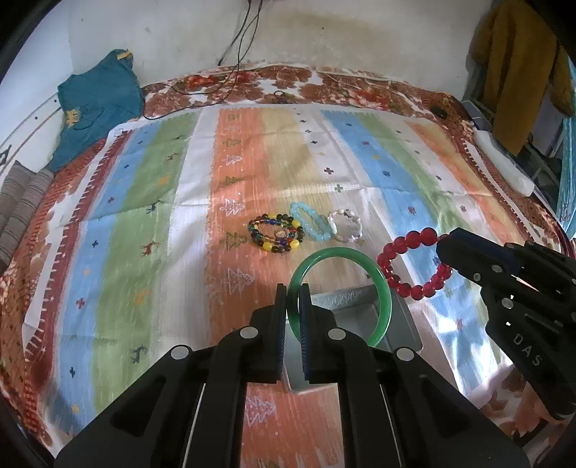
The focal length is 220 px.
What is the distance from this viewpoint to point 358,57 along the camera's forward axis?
730mm

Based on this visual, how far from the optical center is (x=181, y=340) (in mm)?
218

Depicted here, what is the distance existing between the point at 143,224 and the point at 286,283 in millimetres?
258

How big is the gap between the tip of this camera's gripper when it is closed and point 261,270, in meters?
0.17

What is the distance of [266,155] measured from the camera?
0.44m

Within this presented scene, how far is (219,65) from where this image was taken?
70.3cm

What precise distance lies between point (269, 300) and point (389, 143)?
0.53 meters

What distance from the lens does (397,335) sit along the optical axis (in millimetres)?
210

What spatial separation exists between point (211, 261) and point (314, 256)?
0.20m

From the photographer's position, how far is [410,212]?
383mm

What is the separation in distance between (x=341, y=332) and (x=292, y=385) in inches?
4.74

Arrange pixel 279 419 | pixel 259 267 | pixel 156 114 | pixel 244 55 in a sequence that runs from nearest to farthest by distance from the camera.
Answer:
1. pixel 279 419
2. pixel 259 267
3. pixel 156 114
4. pixel 244 55

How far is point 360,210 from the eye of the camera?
37.1cm

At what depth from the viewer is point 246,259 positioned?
0.992ft

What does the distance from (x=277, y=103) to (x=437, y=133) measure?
2.034 ft

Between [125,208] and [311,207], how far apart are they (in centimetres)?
34.7

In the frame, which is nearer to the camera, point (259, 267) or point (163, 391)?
point (163, 391)

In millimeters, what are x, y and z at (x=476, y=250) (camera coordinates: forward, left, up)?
(95, -106, -8)

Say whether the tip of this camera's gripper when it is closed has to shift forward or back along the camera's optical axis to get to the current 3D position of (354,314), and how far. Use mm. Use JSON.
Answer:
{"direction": "forward", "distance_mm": 125}

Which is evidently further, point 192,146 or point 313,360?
point 192,146

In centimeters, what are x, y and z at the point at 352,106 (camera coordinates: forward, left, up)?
(68.8, -22.5, 48.3)

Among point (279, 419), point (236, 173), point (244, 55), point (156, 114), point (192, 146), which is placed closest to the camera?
point (279, 419)

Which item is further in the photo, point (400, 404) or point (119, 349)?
point (119, 349)

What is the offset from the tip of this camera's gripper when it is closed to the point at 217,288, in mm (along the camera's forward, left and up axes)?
(137, 94, -31)

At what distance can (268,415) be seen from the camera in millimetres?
181

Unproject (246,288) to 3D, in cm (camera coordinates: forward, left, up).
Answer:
(27.5, 5.8, -6.6)

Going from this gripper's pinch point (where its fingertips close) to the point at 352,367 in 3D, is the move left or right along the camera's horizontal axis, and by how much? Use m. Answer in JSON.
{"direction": "right", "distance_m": 0.019}
